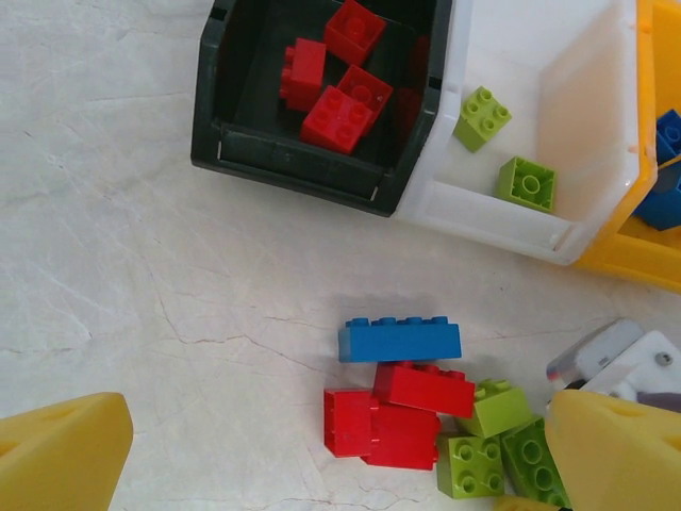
(1) During a right-to-left gripper sweep in the camera's view, is the stray green lego near (526,183) reached after or before the gripper's present spot?
Solution: before
(2) Suppose the gripper picks items starting from the bottom of the frame and working up. Which of the stray green lego near (526,183) or the blue lego near (388,340) does it pick second?
Solution: the stray green lego
(3) Rotating the image by a half turn, which half holds the green brick near (483,116), right or left?
Solution: left
(4) If a scanner swept across the photo starting from its right edge, which would it reach first, the stray green lego near (526,183) or the blue lego near (388,340)?
Solution: the stray green lego
(5) In a NumPy image array indexed as img[row, col] with row 0 at the top, is the row index of the green brick near (483,116) larger than that of the blue lego near (388,340)?
Solution: no
(6) To set a sponge in the opposite half of the image from the green brick near (483,116), should the robot put it in the left or right half?
Solution: left
